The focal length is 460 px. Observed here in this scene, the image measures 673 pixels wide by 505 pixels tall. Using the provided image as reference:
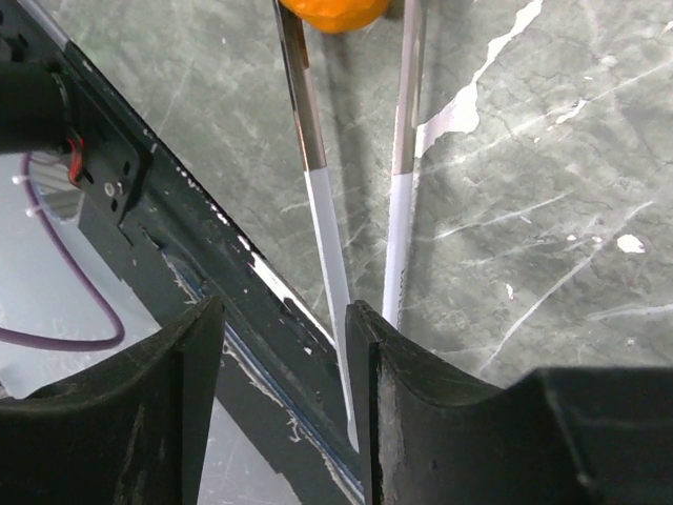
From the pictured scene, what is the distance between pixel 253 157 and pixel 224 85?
4.4 cm

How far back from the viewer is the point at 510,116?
18.2 cm

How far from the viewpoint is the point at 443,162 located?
20.0 centimetres

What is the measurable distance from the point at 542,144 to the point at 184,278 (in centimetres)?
23.0

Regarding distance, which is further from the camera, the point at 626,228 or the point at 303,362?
the point at 303,362

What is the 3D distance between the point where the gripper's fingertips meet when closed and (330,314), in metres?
0.103

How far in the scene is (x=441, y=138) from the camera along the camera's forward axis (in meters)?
0.198

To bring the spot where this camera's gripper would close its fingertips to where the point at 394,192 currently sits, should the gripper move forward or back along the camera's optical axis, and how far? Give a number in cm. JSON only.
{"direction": "forward", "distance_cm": 6.0}

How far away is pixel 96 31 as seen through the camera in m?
0.298

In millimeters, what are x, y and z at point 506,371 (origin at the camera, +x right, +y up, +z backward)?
(76, -53, -210)

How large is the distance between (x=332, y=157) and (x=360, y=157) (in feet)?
0.051

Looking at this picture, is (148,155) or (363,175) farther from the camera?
(148,155)

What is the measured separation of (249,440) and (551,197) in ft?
0.813

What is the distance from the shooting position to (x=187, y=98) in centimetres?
27.0

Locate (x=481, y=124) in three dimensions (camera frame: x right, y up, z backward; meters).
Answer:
(0.058, 0.052, -0.188)

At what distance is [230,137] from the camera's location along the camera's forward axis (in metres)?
0.259

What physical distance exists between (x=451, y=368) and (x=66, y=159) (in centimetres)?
35.2

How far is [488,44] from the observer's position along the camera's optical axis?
0.587ft

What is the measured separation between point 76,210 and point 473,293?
1.051ft

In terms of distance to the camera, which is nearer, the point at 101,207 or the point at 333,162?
the point at 333,162

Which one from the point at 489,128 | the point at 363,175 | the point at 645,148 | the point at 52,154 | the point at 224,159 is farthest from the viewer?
the point at 52,154

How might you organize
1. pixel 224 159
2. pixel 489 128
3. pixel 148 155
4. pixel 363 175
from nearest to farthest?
1. pixel 489 128
2. pixel 363 175
3. pixel 224 159
4. pixel 148 155

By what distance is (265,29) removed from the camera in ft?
0.750

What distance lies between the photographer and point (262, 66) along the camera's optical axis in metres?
0.235

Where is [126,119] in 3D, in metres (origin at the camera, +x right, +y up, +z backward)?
(-0.144, 0.091, -0.301)

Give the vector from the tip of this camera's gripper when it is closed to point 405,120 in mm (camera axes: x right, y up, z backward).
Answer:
(46, 74, -49)

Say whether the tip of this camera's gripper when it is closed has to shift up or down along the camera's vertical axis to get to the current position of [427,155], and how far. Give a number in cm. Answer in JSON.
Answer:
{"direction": "up", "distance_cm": 6.1}
